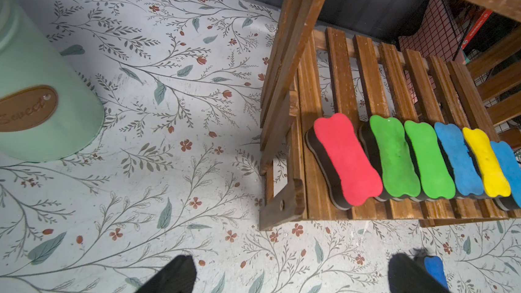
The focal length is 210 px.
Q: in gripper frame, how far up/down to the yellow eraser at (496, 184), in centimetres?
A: 3.0 cm down.
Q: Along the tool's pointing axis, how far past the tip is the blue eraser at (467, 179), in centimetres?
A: Around 9.4 cm.
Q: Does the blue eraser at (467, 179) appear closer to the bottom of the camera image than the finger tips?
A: No.
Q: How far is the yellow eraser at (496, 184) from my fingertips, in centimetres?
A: Around 22.4 cm.
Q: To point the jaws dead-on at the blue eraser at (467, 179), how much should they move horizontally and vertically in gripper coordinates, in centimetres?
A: 16.4 cm right and 2.1 cm down.
